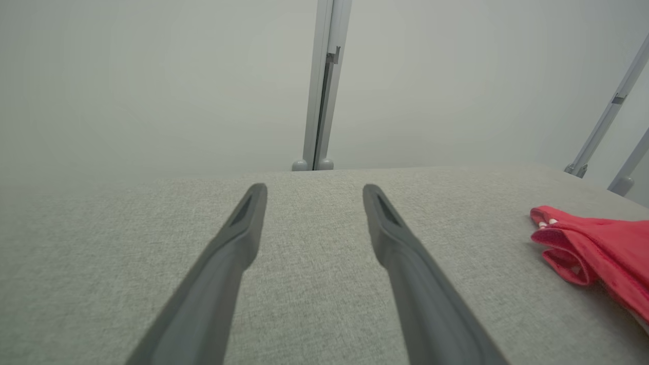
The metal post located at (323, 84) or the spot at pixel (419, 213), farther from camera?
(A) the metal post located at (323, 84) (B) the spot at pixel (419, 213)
A
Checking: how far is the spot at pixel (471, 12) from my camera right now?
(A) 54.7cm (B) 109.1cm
A
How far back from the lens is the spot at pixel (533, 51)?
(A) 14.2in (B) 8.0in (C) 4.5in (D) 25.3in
D
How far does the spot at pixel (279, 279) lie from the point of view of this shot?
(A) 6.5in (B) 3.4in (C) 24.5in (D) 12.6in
A
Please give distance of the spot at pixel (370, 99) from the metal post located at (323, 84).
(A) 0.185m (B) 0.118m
B
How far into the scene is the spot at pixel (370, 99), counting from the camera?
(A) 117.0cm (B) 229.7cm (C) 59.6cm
C
